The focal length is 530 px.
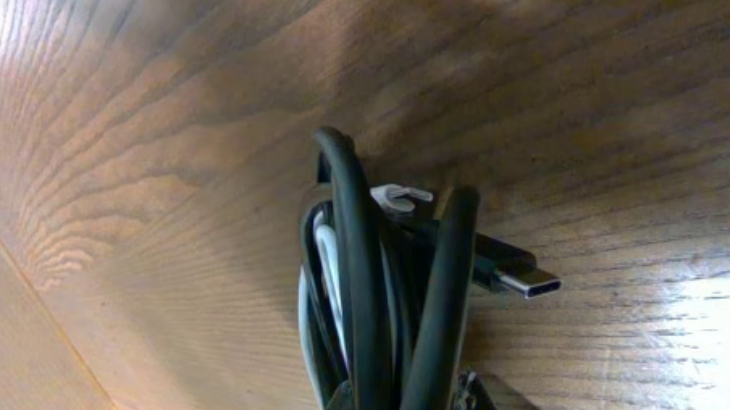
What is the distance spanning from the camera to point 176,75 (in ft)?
0.601

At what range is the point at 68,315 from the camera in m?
0.675

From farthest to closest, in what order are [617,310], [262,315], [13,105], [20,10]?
[13,105], [20,10], [262,315], [617,310]

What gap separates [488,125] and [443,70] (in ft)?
0.047

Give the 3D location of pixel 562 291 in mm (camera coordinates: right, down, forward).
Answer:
(42, 18, 108)

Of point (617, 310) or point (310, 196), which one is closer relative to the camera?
point (617, 310)

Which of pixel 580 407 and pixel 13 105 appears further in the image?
pixel 13 105

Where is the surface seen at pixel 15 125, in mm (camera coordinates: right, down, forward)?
(-241, -55, 379)

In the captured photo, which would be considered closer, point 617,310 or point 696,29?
point 696,29

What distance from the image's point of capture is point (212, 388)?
0.354 m

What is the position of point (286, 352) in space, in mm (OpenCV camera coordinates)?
(-34, 66, 232)

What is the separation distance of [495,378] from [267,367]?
0.495 feet

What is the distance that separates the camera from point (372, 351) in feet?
0.271

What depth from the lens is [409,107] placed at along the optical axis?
0.380ft

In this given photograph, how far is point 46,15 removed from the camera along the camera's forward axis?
0.790 ft

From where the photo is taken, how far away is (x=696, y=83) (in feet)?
0.243

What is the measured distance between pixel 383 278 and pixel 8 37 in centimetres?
29.5

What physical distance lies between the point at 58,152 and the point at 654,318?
0.343 metres

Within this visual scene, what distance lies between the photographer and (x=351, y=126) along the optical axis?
0.434 feet

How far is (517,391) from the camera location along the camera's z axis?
13.3 cm

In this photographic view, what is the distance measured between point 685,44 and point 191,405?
1.464ft

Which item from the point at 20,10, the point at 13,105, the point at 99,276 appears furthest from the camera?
the point at 99,276

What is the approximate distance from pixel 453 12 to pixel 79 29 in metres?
0.184
